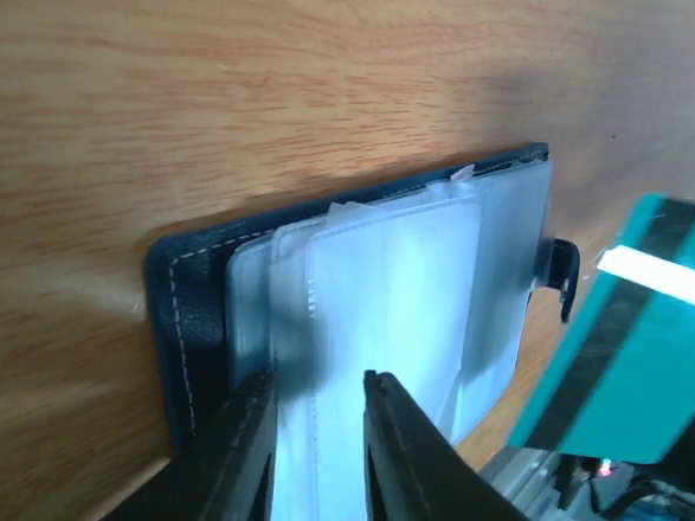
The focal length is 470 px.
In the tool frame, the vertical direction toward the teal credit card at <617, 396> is down.
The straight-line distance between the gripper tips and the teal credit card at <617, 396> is 9.9 cm.
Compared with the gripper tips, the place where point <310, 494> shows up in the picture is lower.
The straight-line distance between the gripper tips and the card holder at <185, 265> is 4.0 cm.
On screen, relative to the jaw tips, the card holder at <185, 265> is higher.
